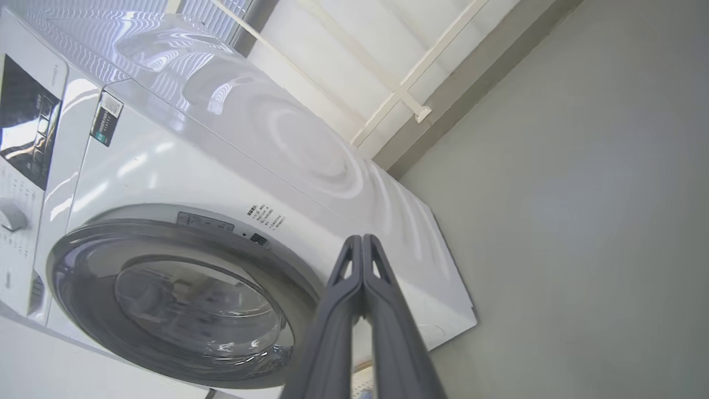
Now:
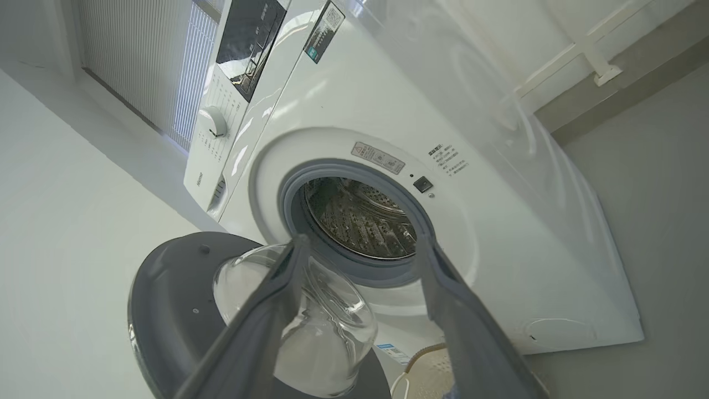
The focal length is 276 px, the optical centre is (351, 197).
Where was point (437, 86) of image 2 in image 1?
[244, 152]
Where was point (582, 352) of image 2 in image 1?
[441, 349]
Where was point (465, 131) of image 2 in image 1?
[274, 189]
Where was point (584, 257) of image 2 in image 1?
[407, 271]
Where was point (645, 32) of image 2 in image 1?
[443, 78]
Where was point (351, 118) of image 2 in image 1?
[161, 193]
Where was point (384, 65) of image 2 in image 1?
[177, 142]
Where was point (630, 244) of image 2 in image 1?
[457, 246]
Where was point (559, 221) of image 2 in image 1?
[381, 246]
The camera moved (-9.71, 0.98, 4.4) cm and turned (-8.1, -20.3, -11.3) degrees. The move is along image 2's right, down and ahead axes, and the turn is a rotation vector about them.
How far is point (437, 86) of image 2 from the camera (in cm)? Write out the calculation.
Same point in image 1: (244, 152)
Lens distortion: small
Corrected for the turn = (244, 152) rotated by (8.1, 20.3, 11.3) degrees = (359, 104)
Parallax in x = 359 - 437 = -78 px
Pixels from centre = 359 - 351 = 8 px
Depth = (focal length × move right - pixels from centre × move ahead) / parallax = (276 × (-9.71) - 8 × 4.4) / (-78) = (-2679.96 - 35.2) / (-78) = -2715.16 / (-78) = 34.8 cm
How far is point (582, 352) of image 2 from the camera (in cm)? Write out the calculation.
Same point in image 1: (441, 349)
Lens distortion: too large to triangulate
Depth ≈ 48.0 cm
